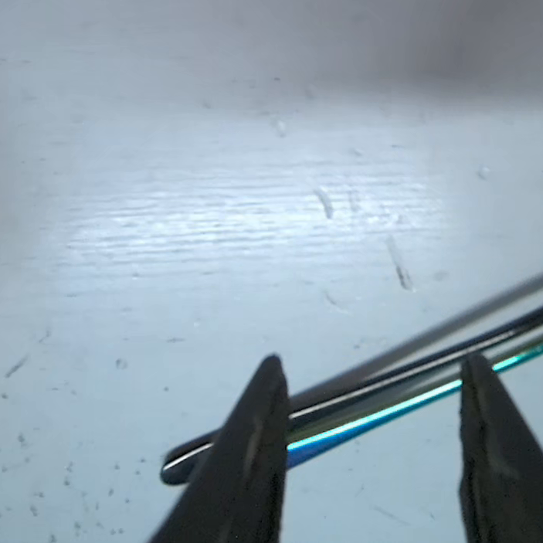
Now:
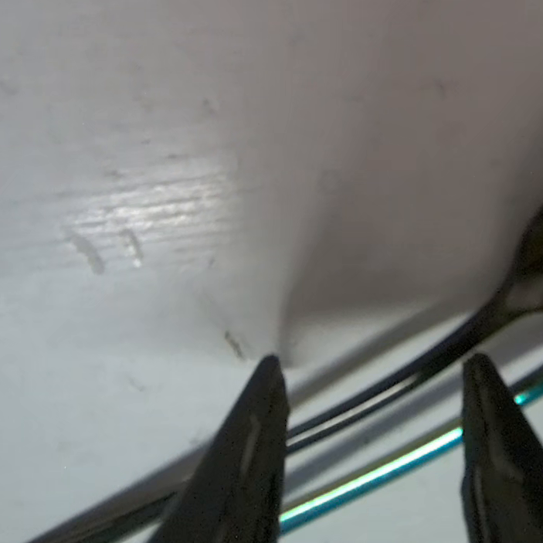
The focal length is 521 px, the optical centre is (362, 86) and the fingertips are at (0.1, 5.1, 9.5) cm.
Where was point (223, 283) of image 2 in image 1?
[405, 234]
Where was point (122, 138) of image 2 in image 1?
[367, 132]
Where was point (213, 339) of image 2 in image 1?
[389, 273]
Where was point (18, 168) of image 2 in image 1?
[301, 144]
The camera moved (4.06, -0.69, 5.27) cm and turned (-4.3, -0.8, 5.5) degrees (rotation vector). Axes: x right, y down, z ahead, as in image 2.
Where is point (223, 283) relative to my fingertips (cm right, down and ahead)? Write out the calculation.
In image 1: (405, 234)
Lens distortion: small
Without the rotation = (405, 234) rotated by (4.3, 0.8, -5.5) degrees = (423, 188)
Shift in x = 423 - 223 = 200 px
Pixels from centre = 423 - 362 = 61 px
Depth = (focal length * move right - pixels from centre * move ahead) / shift = (521 * 4.06 - 61 * 5.27) / 200 = (2115.26 - 321.47) / 200 = 1793.79 / 200 = 9.0 cm
Right of the camera ~ -2.4 cm
Down from the camera ~ 3.2 cm
From the fingertips = (right, down, depth) - fingertips = (-2.4, 3.2, 9.0) - (0.1, 5.1, 9.5) = (-2.5, -1.9, -0.5) cm
Between the fingers? no
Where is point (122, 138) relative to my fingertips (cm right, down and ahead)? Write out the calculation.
In image 1: (367, 132)
Lens distortion: small
Without the rotation = (367, 132) rotated by (4.3, 0.8, -5.5) degrees = (377, 92)
Shift in x = 377 - 122 = 255 px
Pixels from centre = 377 - 362 = 15 px
Depth = (focal length * move right - pixels from centre * move ahead) / shift = (521 * 4.06 - 15 * 5.27) / 255 = (2115.26 - 79.05) / 255 = 2036.21 / 255 = 8.0 cm
Right of the camera = (x - centre x) * depth / focal length = (122 - 362) * 8.0 / 521 = -3.7 cm
Down from the camera = (y - centre y) * depth / focal length = (138 - 86) * 8.0 / 521 = 0.8 cm
From the fingertips = (right, down, depth) - fingertips = (-3.7, 0.8, 8.0) - (0.1, 5.1, 9.5) = (-3.8, -4.3, -1.5) cm
Between the fingers? no
